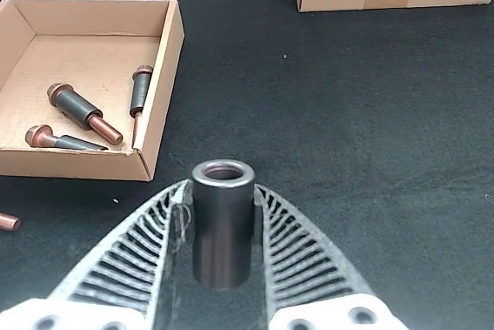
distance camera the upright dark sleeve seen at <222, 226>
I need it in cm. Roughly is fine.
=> around 12 cm
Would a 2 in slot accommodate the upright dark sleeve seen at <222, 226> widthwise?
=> yes
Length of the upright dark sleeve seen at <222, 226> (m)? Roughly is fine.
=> around 0.04 m
